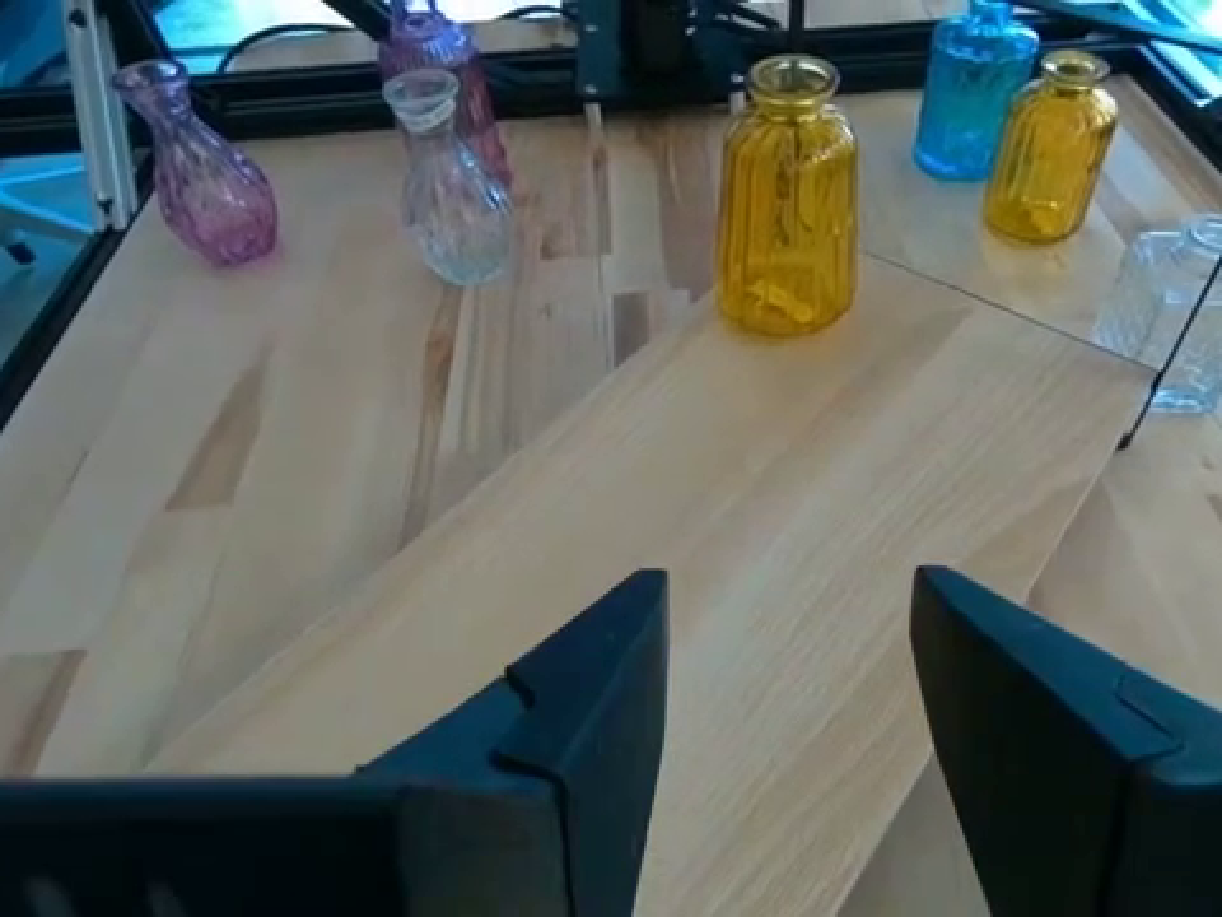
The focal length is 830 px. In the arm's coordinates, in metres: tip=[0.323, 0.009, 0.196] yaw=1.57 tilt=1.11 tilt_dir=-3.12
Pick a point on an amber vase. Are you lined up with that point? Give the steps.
Amber vase: pixel (785, 245)
Where the gripper would land if lowered vertically: below the picture
Error right in the picture ≈ 0.012 m
Error up in the picture ≈ 0.247 m
Picture right, in the arm's axes = (cos(yaw), sin(yaw)) = (cos(1.57), sin(1.57)) = (0.001, 1.000)
Picture up, in the arm's axes = (-sin(yaw), cos(yaw)) = (-1.000, 0.001)
Move = error right × picture right + error up × picture up = 0.012 × (0.001, 1.000) + 0.247 × (-1.000, 0.001) = (-0.247, 0.012) m
Goal = tip + move = (0.323, 0.009) + (-0.247, 0.012) = (0.076, 0.021) m
Length of the move = √((-0.247)² + 0.012²) = 0.247 m
Lined up (within 0.02 m)? 0.247 ≥ 0.02, so no
